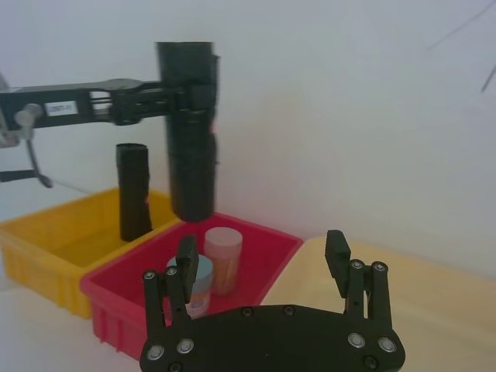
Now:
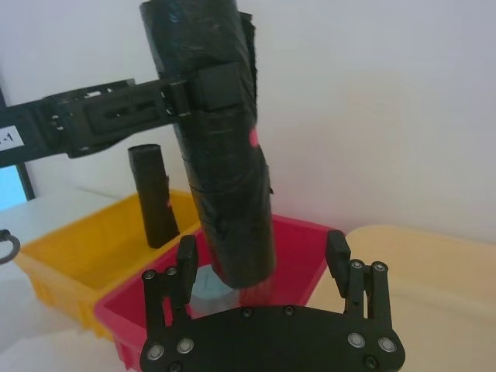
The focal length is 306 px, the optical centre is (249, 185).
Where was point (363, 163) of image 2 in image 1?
[322, 183]
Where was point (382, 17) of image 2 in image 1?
[348, 68]
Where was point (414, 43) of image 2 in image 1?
[370, 91]
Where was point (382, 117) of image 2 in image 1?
[341, 146]
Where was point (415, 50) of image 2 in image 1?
[370, 97]
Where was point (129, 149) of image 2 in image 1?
[118, 146]
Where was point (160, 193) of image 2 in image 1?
[140, 189]
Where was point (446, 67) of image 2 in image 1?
[392, 114]
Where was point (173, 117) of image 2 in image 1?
moved
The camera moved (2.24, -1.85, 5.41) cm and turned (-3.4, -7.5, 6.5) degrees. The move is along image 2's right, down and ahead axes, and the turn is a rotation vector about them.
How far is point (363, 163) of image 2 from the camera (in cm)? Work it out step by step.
Same point in image 1: (322, 183)
Lens distortion: small
Corrected for the turn = (322, 183) rotated by (3.4, 7.5, -6.5) degrees = (364, 153)
Disparity in y = 153 − 163 = -10 px
Pixels from centre = 153 − 185 = -32 px
Depth = (focal length × move down − pixels from centre × move ahead) / disparity = (306 × (-1.85) − (-32) × 5.41) / (-10) = (-566.1 − (-173.12)) / (-10) = -392.98 / (-10) = 39.3 cm
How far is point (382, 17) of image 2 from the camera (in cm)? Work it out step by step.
Same point in image 1: (348, 68)
Lens distortion: small
Corrected for the turn = (348, 68) rotated by (3.4, 7.5, -6.5) degrees = (381, 26)
Disparity in y = 26 − 17 = 9 px, too small to triangulate
Estimated depth ≈ 31.8 cm
